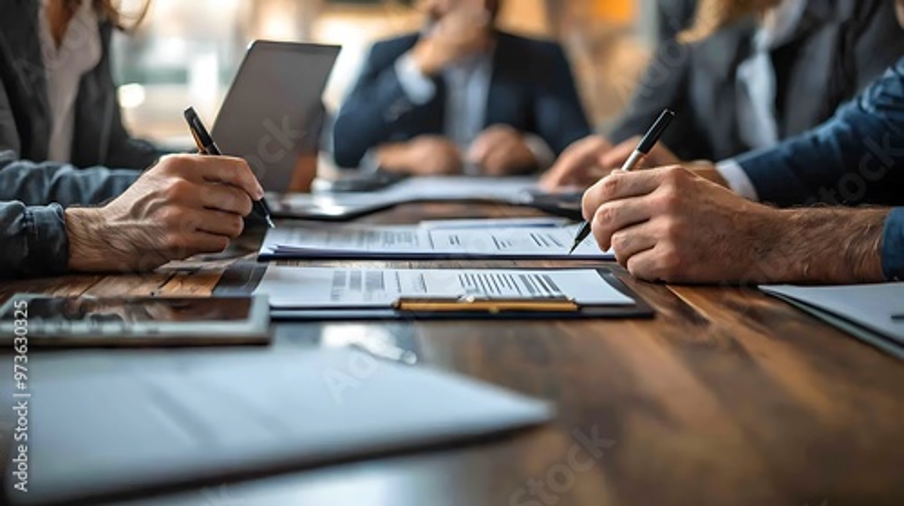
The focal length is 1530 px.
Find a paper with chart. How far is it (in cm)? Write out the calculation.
Pixel: (429, 284)
Edges: (255, 291), (631, 299)
Apparent span = sqrt((631 - 255)^2 + (299 - 291)^2) = 376 px
Physical span ≈ 23.8 cm
Distance = focal length * physical span / apparent span = 1530 * 23.8 / 376 = 96.8 cm
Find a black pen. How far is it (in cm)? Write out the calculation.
Pixel: (633, 163)
Edges: (568, 253), (669, 111)
Apparent span = sqrt((669 - 568)^2 + (253 - 111)^2) = 174 px
Physical span ≈ 12.7 cm
Distance = focal length * physical span / apparent span = 1530 * 12.7 / 174 = 111.7 cm
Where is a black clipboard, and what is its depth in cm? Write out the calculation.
Pixel: (476, 308)
Edges: (270, 315), (646, 304)
Apparent span = sqrt((646 - 270)^2 + (315 - 304)^2) = 376 px
Physical span ≈ 22.3 cm
Distance = focal length * physical span / apparent span = 1530 * 22.3 / 376 = 90.7 cm
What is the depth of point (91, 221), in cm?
103.4
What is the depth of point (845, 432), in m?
0.74
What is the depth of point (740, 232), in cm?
100.9
